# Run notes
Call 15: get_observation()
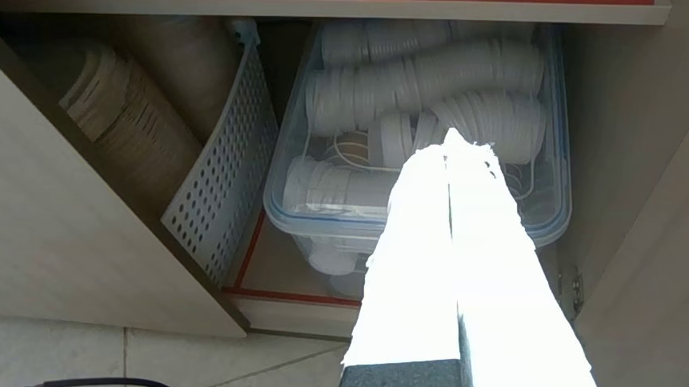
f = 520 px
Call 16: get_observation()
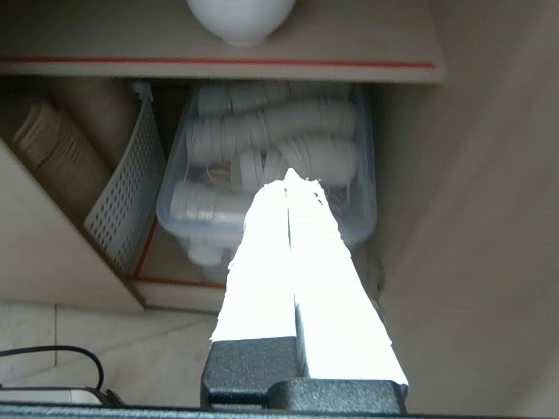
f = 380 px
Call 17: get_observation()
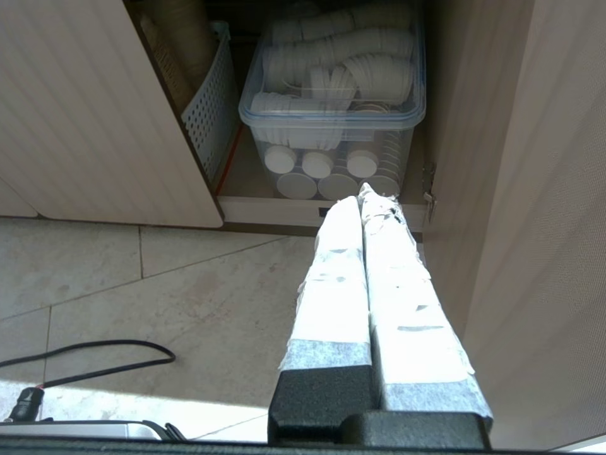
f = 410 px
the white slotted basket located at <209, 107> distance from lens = 0.810 meters
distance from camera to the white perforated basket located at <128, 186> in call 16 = 0.648 meters
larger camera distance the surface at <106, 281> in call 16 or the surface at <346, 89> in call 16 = the surface at <346, 89> in call 16
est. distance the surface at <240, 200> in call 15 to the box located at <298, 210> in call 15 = 0.237 meters
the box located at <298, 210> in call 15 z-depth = 0.518 meters
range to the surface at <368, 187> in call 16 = 0.547 meters
